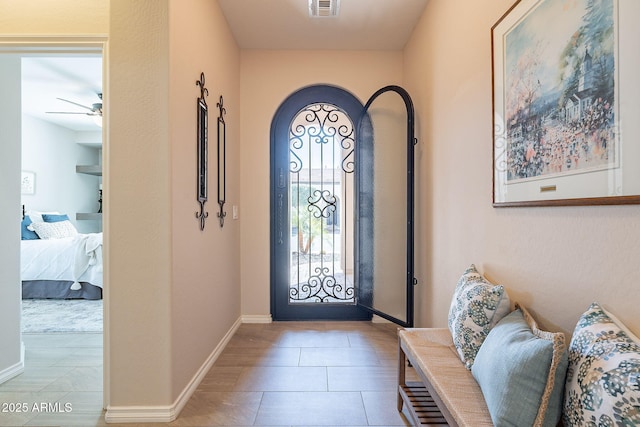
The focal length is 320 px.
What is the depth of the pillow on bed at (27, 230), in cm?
459.0
